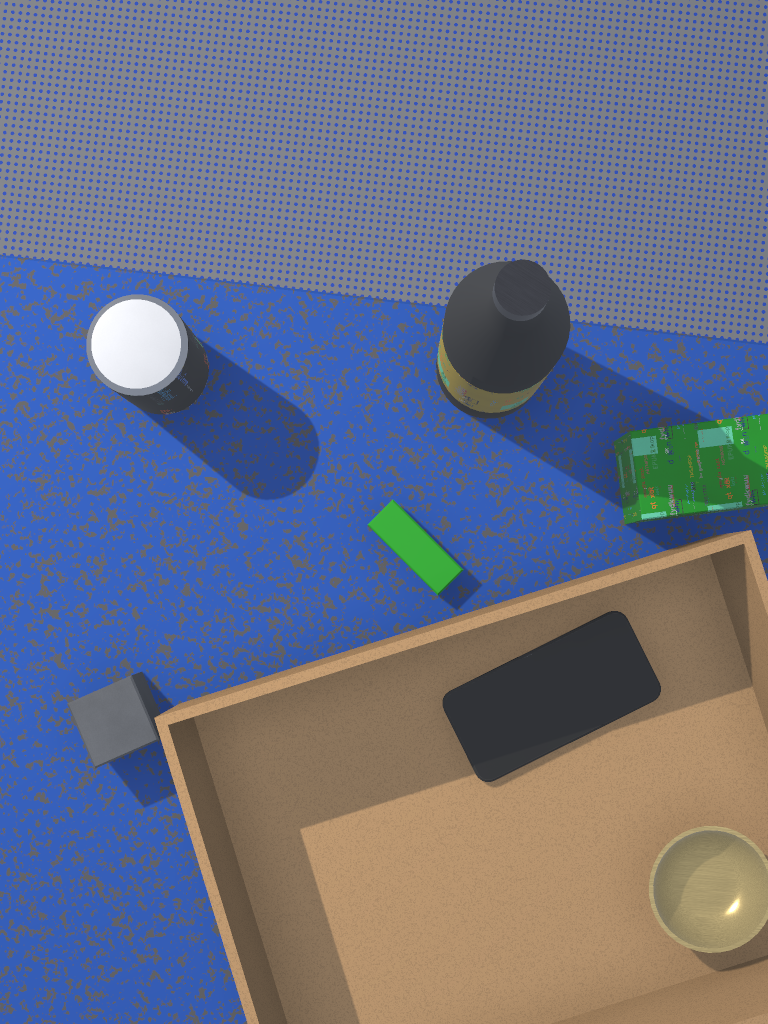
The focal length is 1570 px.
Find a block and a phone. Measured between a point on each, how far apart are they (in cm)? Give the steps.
Block: at (116, 719), depth ≈ 107.3 cm
Phone: at (551, 696), depth ≈ 110.8 cm
Offset across the image ≈ 30.1 cm
Depth offset = 110.8 - 107.3 = 3.5 cm
Distance = √(offset across the image² + depth offset²) = √(30.1² + 3.5²) = 30.3 cm
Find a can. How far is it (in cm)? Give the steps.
Location: (147, 354)
Edges: (113, 390), (182, 321)
Size in pixels = √((182 - 113)² + (390 - 321)²) = 98 px
True size ≈ 6.3 cm
Depth = focal length · true size / size in pixels = 1570 · 6.3 / 98 = 100.9 cm
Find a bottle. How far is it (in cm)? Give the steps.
Location: (501, 337)
Edges: (449, 300), (548, 373)
Size in pixels = √((548 - 449)² + (373 - 300)²) = 123 px
True size ≈ 7.4 cm
Depth = focal length · true size / size in pixels = 1570 · 7.4 / 123 = 94.5 cm
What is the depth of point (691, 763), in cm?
111.4
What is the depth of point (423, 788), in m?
1.114
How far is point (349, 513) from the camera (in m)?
1.126
